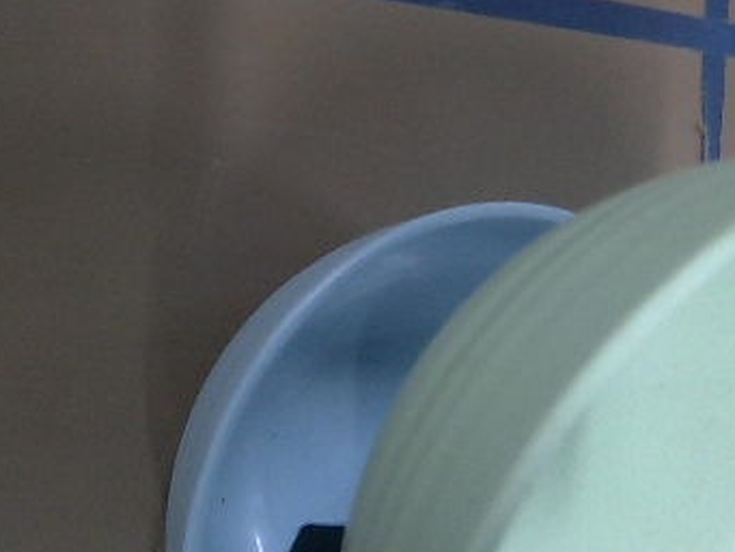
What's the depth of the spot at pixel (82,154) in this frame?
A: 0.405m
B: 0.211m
B
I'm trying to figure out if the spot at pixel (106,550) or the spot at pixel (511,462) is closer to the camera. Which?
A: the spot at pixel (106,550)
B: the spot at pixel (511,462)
B
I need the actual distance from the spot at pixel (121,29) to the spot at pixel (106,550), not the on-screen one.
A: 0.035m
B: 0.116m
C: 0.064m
B
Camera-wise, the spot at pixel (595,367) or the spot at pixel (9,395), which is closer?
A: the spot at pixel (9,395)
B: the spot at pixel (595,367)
B
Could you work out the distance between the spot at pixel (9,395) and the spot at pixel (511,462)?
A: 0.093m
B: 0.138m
B
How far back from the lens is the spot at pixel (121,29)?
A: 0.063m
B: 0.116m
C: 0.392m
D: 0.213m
D
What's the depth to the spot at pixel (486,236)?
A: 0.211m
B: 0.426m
A
